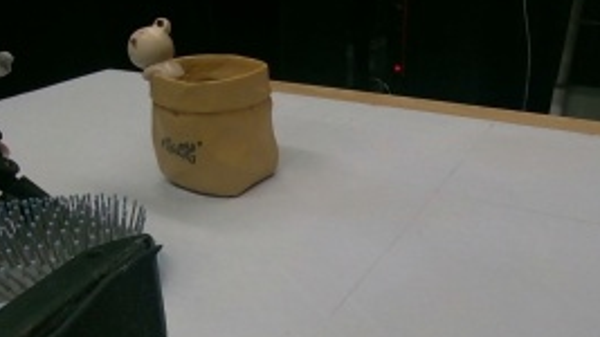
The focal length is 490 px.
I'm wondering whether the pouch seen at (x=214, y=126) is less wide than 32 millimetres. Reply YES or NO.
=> NO
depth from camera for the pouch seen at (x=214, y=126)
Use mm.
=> Roughly 299 millimetres
